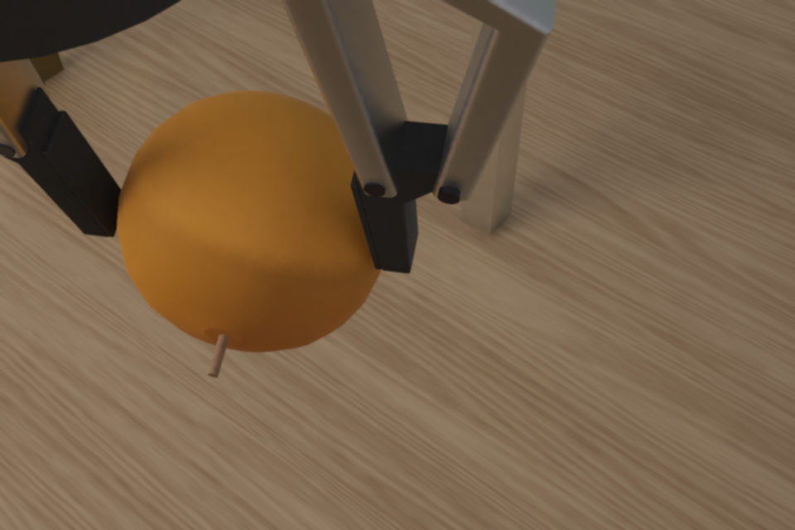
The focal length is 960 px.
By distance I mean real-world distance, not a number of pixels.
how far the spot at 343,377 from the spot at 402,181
Best guess: 122.1 centimeters.

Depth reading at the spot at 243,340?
It's 23.5 centimeters away.

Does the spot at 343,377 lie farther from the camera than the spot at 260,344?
Yes.

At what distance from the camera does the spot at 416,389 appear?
Somewhere near 138.5 centimeters.

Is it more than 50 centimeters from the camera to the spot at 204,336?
No.

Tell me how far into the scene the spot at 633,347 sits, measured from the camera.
142.9 centimeters from the camera.

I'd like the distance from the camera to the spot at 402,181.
Looks like 19.4 centimeters.

